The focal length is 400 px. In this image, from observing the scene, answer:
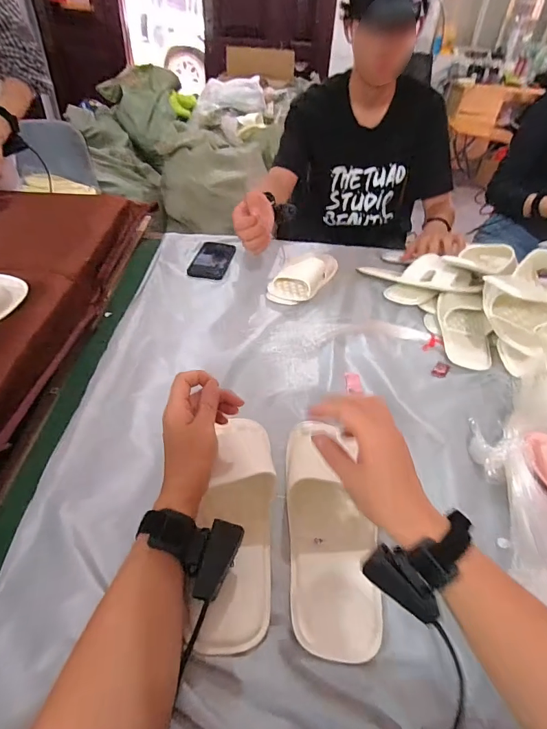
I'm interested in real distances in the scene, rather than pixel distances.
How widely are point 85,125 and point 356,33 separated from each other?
1.889 metres

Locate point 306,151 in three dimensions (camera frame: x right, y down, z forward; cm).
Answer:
(9.4, -61.5, 115.1)

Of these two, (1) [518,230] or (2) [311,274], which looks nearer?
(2) [311,274]

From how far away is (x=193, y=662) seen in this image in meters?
0.350

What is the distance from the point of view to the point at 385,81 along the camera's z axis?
1.010 m

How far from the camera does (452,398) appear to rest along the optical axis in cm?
62.1

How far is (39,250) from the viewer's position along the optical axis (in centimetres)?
74.6

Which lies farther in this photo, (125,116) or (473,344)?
(125,116)

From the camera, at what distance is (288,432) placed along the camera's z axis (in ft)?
1.841

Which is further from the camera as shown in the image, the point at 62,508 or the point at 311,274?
the point at 311,274

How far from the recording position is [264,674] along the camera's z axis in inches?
13.93

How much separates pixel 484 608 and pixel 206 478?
263mm

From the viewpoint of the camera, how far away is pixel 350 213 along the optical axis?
3.954 feet

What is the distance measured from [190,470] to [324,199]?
1030 millimetres

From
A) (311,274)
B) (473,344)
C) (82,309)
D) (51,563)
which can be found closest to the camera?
(51,563)

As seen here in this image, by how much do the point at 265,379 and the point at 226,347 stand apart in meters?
0.099

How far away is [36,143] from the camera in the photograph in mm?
1268

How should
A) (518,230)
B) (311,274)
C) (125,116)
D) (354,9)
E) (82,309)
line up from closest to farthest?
(82,309) < (311,274) < (354,9) < (518,230) < (125,116)

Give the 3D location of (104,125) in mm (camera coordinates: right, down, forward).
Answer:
(-962, -1360, 2268)

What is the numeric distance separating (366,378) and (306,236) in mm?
742

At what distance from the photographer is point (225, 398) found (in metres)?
0.448

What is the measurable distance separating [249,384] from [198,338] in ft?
0.450

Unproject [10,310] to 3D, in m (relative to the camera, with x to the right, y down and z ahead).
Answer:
(-0.370, -0.076, 0.563)
